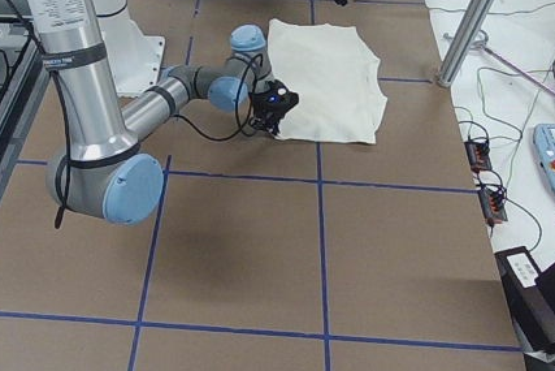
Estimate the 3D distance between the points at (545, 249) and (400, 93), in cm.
57.2
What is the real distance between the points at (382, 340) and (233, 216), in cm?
43.6
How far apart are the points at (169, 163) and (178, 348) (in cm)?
48.9
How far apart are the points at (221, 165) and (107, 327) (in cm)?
49.5
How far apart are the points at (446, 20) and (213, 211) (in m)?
1.26
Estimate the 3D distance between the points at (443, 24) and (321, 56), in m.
0.62
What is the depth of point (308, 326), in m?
1.02
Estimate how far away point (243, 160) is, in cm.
127.4
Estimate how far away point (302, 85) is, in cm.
142.7
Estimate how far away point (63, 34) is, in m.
0.65
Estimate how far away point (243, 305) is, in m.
1.05
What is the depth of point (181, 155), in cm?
129.1
